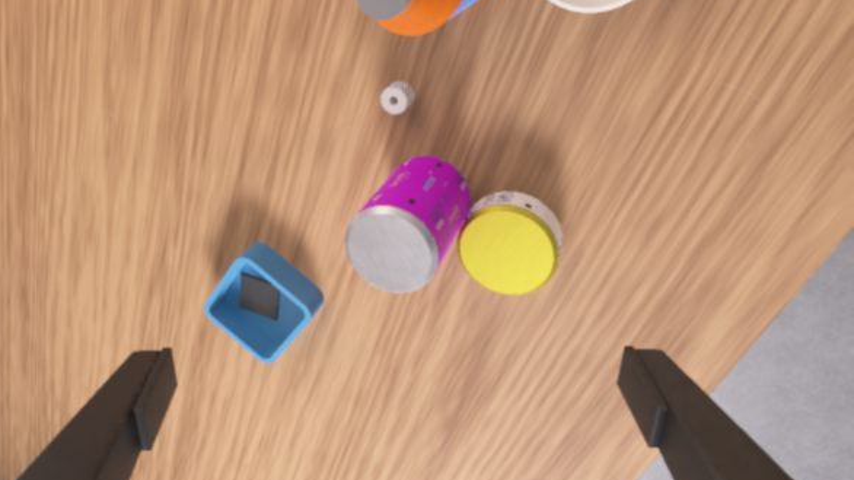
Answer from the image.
Determine whether the can @ (408, 225) or the gear is closer to the gripper's fingertip. Tell me briefly. Answer: Looks like the can.
Left or right of the gripper: the can @ (510, 242)? Tell me briefly. Answer: Right for the can @ (510, 242).
Tool frame: the spot at (585, 6)'s up/down offset from the tool axis? (in cm) Tell me briefly. Answer: Approximately 1.2 centimetres up.
Should the TCP slide left or right to align with the spot at (585, 6)? Tell me briefly. Answer: Should be right.
